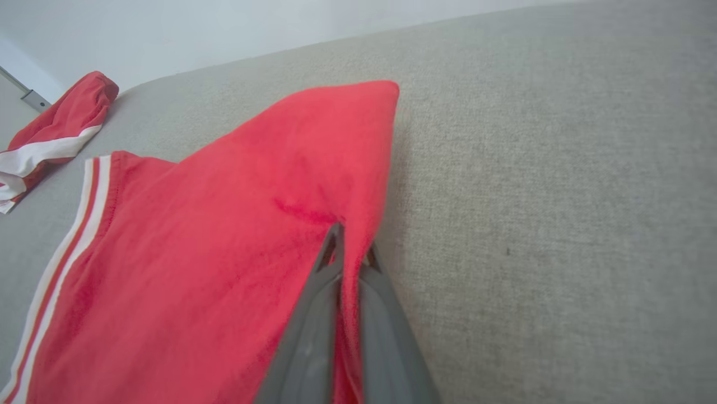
the depth at the point at (392, 54), in centimetres?

Its depth is about 22.7 centimetres.

How much extra distance from the camera does the point at (168, 56) have compared with the point at (395, 238), in centimetres?

Just about 45.6 centimetres.

Using depth, how far is the point at (606, 139) from the point at (268, 35), in centimetres?

The distance is about 51.8 centimetres.

Estimate the true distance between the point at (510, 124) and the point at (131, 278). In centimetres, please.

My estimate is 21.0 centimetres.

Depth estimate for the point at (606, 139), please. In centimetres, please.

Depth: 12.3 centimetres.

Estimate how far from the lens the point at (510, 124) is. In centimetres, please.

Depth: 14.3 centimetres.

